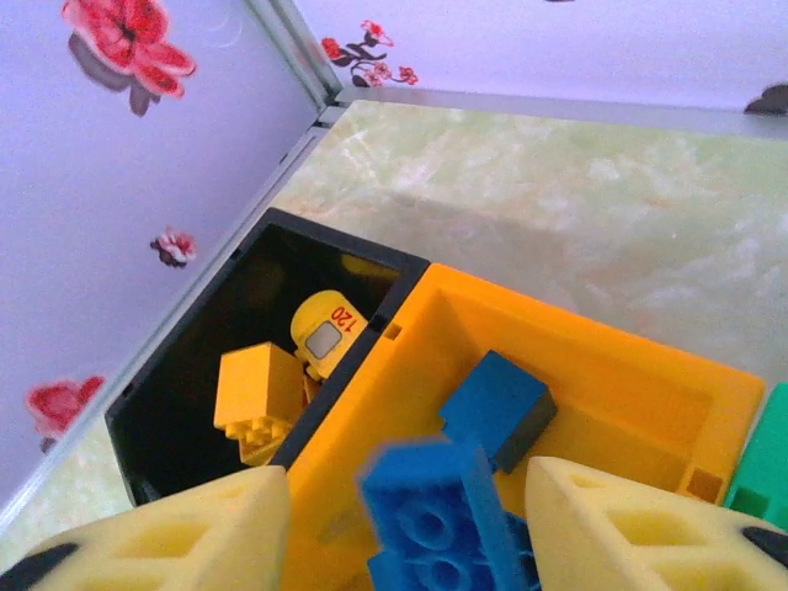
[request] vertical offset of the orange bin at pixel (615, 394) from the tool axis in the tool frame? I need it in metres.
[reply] down: 0.035
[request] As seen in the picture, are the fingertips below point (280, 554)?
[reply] no
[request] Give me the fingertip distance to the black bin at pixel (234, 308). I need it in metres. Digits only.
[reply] 0.202
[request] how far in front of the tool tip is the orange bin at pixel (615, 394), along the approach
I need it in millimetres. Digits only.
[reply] 77
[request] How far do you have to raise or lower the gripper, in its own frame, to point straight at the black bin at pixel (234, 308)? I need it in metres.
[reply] down: 0.047
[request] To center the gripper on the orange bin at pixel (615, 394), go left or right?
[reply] right
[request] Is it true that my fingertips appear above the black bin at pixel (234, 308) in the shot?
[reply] no
